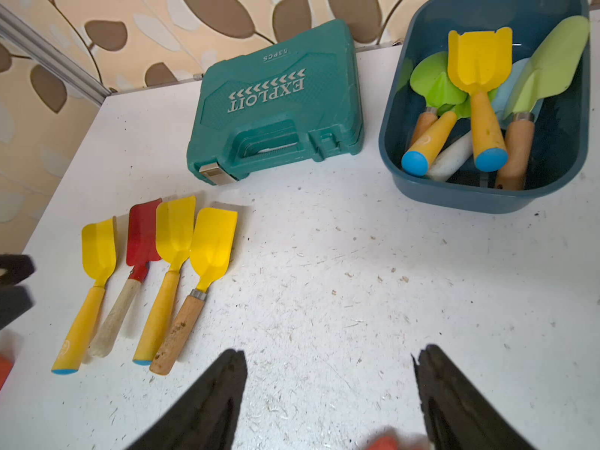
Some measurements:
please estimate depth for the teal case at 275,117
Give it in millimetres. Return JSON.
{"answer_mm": 325}
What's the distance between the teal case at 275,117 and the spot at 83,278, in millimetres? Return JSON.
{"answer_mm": 396}
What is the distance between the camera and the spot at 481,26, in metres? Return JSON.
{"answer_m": 0.272}
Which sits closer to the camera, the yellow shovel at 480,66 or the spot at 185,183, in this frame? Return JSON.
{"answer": "yellow shovel at 480,66"}
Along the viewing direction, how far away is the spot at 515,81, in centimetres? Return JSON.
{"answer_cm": 25.8}
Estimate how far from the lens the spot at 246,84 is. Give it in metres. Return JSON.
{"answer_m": 0.368}
